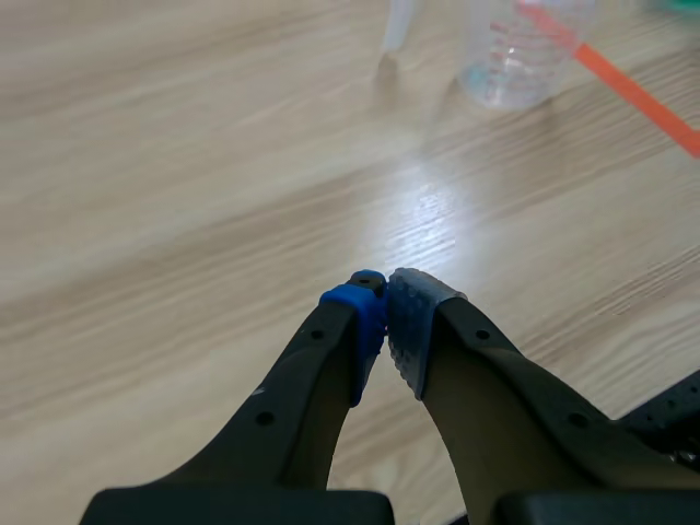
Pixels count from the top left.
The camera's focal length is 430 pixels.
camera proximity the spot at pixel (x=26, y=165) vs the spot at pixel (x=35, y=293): spot at pixel (x=35, y=293)
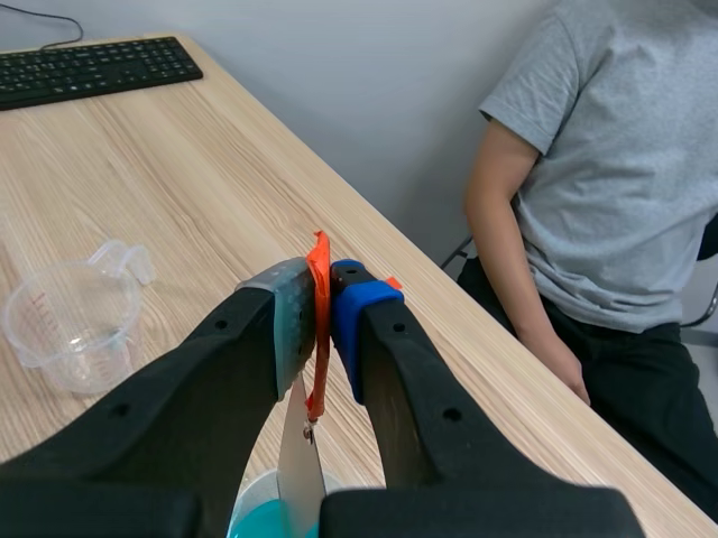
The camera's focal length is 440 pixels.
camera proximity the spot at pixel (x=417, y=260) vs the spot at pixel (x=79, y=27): spot at pixel (x=417, y=260)
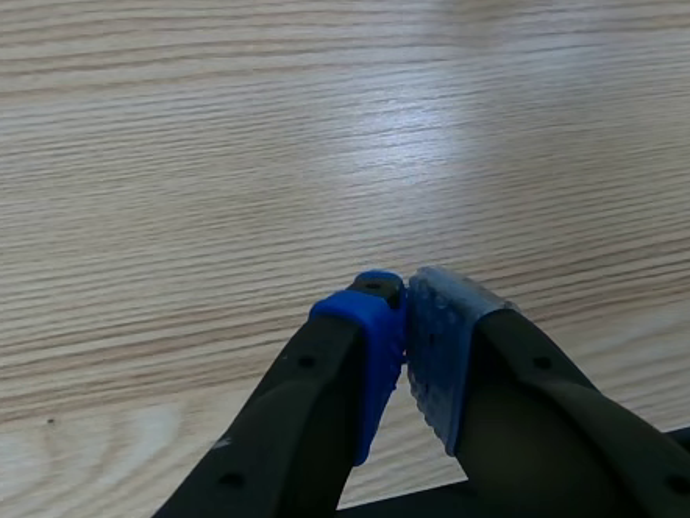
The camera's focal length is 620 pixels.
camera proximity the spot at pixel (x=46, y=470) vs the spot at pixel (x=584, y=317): spot at pixel (x=46, y=470)
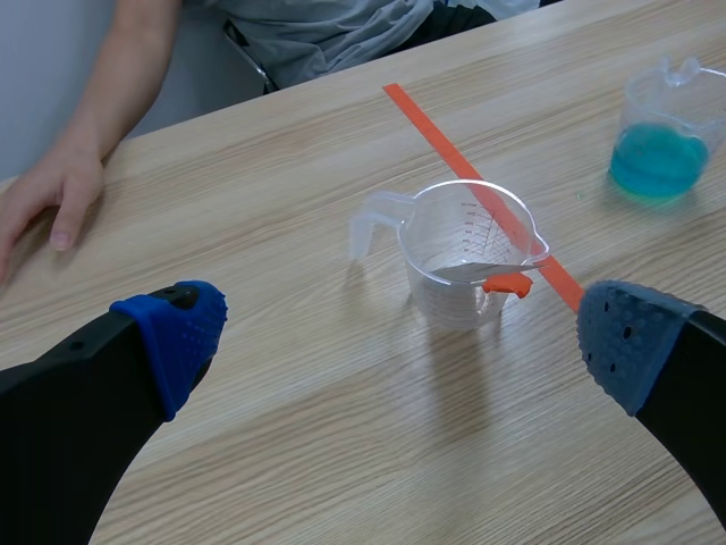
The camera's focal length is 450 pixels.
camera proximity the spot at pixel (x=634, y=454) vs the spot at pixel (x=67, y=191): spot at pixel (x=634, y=454)
